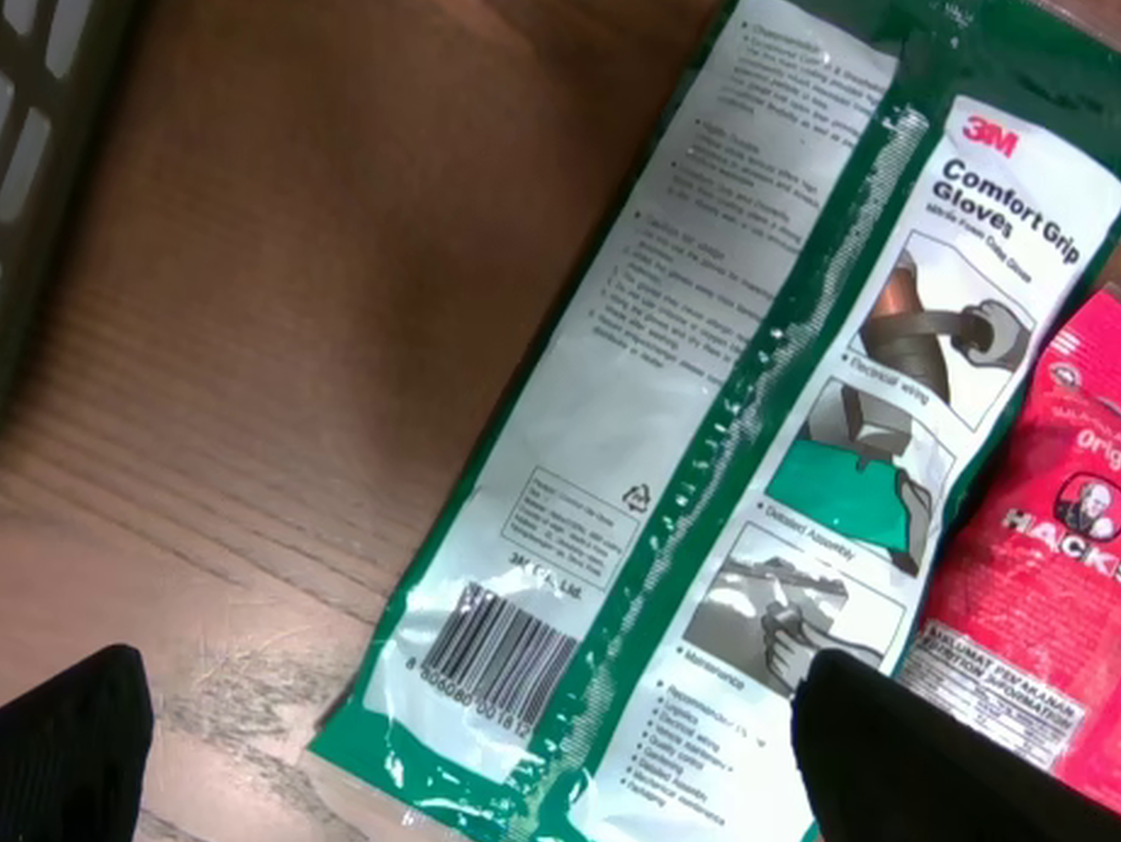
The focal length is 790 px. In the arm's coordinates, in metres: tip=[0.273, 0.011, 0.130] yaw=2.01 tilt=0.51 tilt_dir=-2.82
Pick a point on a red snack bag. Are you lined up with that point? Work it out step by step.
Red snack bag: pixel (1076, 655)
Where the gripper would land: (431, 553)
Gap right in the image ≈ 0.172 m
Gap up in the image ≈ -0.024 m
Image right, in the arm's axes = (cos(yaw), sin(yaw)) = (cos(2.01), sin(2.01)) = (-0.425, 0.905)
Image up, in the arm's axes = (-sin(yaw), cos(yaw)) = (-0.905, -0.425)
Move = gap right × image right + gap up × image up = 0.172 × (-0.425, 0.905) + (-0.024) × (-0.905, -0.425) = (-0.051, 0.166) m
Target = tip + move = (0.273, 0.011) + (-0.051, 0.166) = (0.222, 0.177) m
Length of the move = √((-0.051)² + 0.166²) = 0.174 m
Lined up (within 0.02 m)? 0.174 ≥ 0.02, so no
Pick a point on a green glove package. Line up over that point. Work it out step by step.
Green glove package: pixel (864, 227)
Where the gripper would land: (431, 553)
Gap right in the image ≈ 0.122 m
Gap up in the image ≈ 0.095 m
Image right, in the arm's axes = (cos(yaw), sin(yaw)) = (cos(2.01), sin(2.01)) = (-0.425, 0.905)
Image up, in the arm's axes = (-sin(yaw), cos(yaw)) = (-0.905, -0.425)
Move = gap right × image right + gap up × image up = 0.122 × (-0.425, 0.905) + 0.095 × (-0.905, -0.425) = (-0.138, 0.070) m
Target = tip + move = (0.273, 0.011) + (-0.138, 0.070) = (0.135, 0.081) m
Length of the move = √((-0.138)² + 0.070²) = 0.155 m
Already lined up (within 0.02 m)? 0.155 ≥ 0.02, so no
